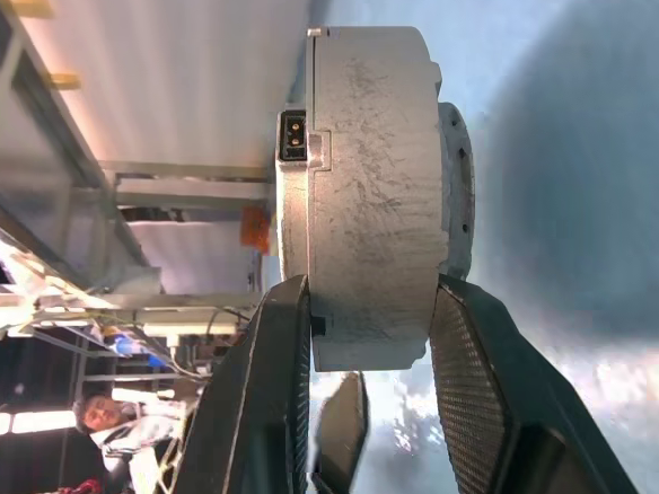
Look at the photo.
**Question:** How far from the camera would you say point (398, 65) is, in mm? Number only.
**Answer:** 99

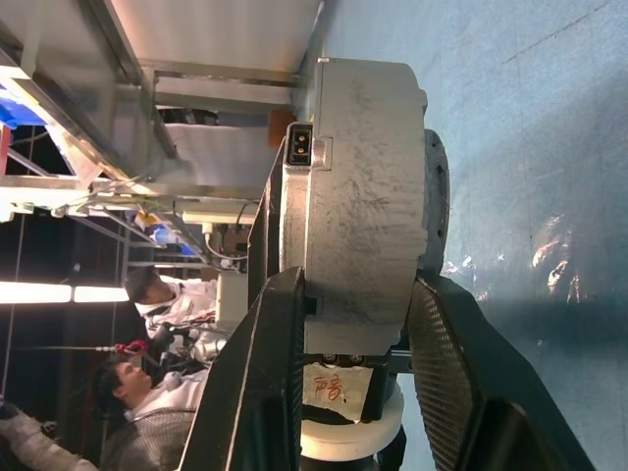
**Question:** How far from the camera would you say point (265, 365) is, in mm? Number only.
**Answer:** 65

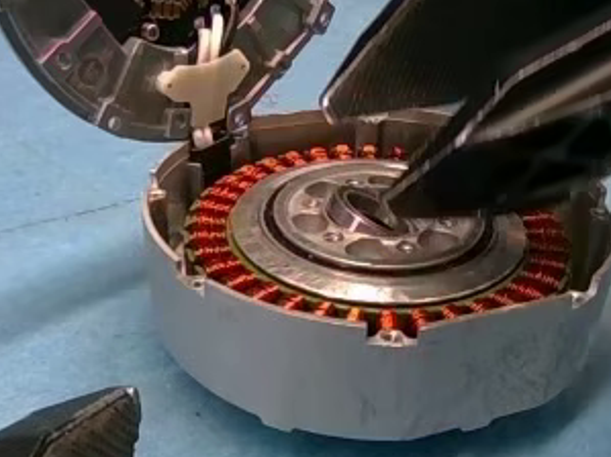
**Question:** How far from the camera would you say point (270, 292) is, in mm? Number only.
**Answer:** 134

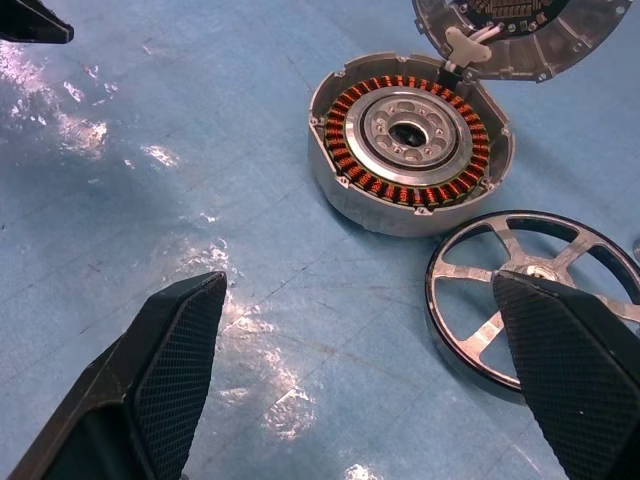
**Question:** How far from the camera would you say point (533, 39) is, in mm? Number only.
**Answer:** 162

